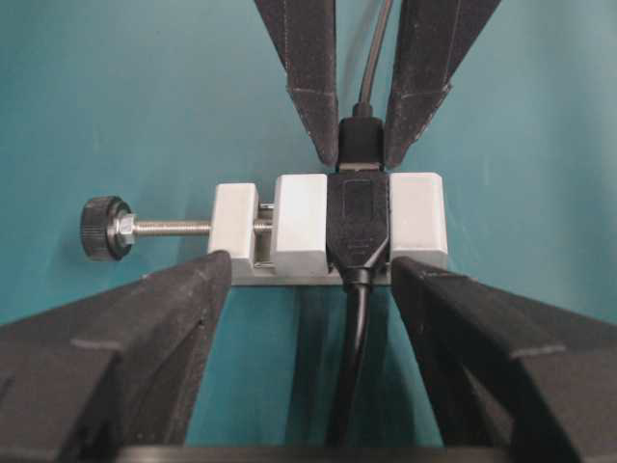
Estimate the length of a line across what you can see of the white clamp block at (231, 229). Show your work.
Real span ≈ 1.1 cm
Endpoints: (211, 228), (252, 231)
Apparent span = sqrt((252 - 211)^2 + (231 - 228)^2) = 41 px
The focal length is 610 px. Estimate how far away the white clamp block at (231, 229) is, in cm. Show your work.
Depth = focal length * real span / apparent span = 610 * 1.1 / 41 = 16.4 cm
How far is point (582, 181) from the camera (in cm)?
18.9
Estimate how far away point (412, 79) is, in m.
0.153
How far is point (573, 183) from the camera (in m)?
0.189
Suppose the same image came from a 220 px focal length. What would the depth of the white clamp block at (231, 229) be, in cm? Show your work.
Depth = focal length * real span / apparent span = 220 * 1.1 / 41 = 5.9 cm
